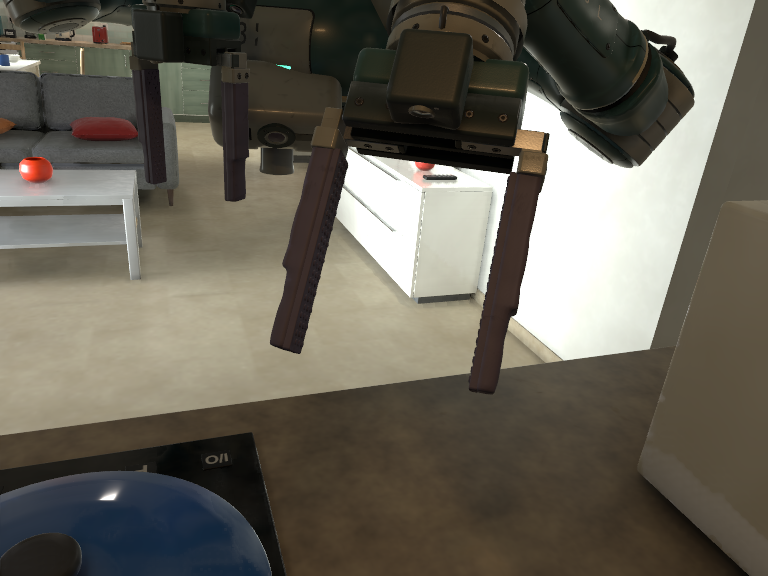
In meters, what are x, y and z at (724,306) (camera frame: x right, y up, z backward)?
(0.247, -0.013, -0.418)

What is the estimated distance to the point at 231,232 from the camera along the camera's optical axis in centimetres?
377.6

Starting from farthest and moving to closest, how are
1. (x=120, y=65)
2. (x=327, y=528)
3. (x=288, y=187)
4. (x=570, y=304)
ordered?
(x=120, y=65) > (x=288, y=187) > (x=570, y=304) > (x=327, y=528)

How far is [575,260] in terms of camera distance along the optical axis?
230.7 cm

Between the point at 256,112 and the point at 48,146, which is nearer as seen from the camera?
the point at 256,112

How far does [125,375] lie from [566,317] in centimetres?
176.0

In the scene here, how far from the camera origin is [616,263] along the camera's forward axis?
2096 millimetres

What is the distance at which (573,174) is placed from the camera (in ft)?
7.49

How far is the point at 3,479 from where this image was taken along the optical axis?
45.3 cm

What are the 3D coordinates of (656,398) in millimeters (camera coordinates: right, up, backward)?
(307, -125, -649)

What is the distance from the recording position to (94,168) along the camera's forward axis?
12.754 feet

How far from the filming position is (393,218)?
120.58 inches

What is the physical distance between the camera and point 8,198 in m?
2.63

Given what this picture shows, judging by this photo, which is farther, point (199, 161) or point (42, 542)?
point (199, 161)

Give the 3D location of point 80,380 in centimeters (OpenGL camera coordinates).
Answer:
(-112.1, -34.2, -212.5)

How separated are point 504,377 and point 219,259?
2.89m

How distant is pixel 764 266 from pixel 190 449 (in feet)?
1.53

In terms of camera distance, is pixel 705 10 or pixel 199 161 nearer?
pixel 705 10

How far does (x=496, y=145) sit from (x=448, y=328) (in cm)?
252.0

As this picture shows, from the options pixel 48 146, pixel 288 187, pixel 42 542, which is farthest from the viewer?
pixel 288 187

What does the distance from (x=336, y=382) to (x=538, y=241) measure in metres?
1.08

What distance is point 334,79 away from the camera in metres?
0.62

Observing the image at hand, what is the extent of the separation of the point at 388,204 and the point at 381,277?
0.42 m
